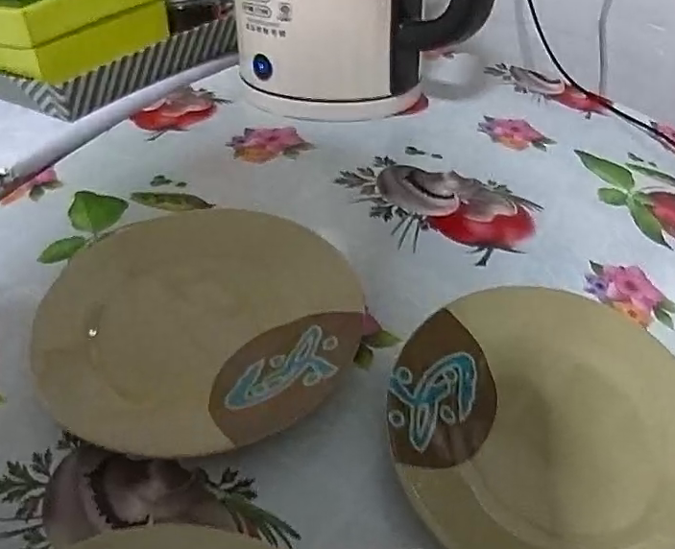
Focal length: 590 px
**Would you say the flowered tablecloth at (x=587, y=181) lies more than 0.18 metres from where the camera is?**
Yes

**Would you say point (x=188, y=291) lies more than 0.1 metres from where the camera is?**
Yes

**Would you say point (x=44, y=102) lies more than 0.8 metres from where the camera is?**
No

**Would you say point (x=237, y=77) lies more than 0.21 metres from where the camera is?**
Yes

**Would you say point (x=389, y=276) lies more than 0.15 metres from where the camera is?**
Yes

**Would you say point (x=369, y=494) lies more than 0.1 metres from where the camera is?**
Yes

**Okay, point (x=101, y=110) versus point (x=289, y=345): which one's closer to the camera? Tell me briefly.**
point (x=289, y=345)

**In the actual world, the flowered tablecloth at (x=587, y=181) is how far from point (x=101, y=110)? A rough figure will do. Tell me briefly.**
Somewhere around 0.38 metres.

